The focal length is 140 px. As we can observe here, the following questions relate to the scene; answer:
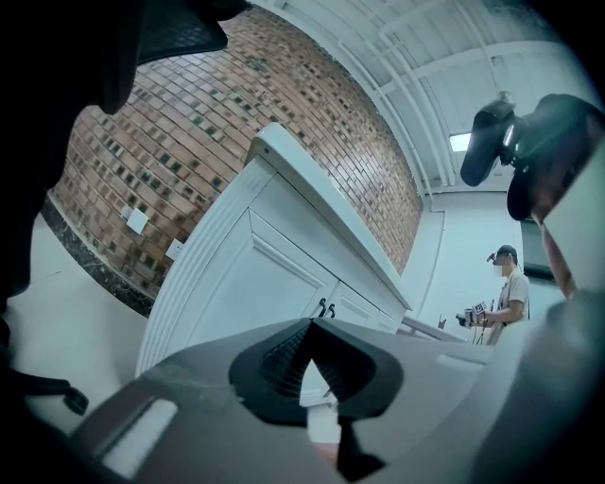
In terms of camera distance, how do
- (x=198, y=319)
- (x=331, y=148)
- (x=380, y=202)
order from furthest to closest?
(x=380, y=202) > (x=331, y=148) > (x=198, y=319)

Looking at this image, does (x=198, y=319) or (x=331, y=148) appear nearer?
(x=198, y=319)

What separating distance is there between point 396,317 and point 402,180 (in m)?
1.553

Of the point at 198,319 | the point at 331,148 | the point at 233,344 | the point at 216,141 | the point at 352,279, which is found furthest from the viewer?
the point at 331,148

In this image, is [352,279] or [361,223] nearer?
[361,223]

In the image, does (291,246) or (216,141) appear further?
(216,141)

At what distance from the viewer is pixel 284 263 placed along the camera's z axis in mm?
287

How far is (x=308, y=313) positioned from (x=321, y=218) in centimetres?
23.2

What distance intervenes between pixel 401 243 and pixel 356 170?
1.052m

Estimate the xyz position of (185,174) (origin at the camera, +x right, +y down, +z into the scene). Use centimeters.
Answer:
(-54.3, -31.5, 48.8)

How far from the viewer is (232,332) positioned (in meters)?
0.242

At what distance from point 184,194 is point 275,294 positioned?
615 millimetres

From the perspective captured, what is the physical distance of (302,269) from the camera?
311mm

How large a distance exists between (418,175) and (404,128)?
0.776 meters

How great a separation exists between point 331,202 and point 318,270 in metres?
0.158

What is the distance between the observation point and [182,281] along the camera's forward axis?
0.189 metres

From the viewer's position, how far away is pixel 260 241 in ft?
0.836

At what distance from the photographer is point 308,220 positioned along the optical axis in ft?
0.990

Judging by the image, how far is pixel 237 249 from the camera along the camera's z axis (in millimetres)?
235

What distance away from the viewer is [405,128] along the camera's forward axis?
4.297ft

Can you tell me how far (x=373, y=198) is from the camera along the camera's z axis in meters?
1.150

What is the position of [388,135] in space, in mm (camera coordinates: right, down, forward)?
(904, -1218, 1236)

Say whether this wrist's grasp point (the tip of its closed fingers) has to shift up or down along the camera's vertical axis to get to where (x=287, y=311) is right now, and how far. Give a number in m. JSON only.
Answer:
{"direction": "down", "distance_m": 0.100}

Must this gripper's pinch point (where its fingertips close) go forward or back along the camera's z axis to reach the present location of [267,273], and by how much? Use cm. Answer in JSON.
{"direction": "forward", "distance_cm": 16.4}

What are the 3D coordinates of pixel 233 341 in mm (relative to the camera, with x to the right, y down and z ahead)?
(-40, 53, 64)

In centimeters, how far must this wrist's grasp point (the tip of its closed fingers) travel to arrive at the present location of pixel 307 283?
22.1

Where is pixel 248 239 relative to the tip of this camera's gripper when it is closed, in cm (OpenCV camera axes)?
(-11.3, -6.2, 13.3)
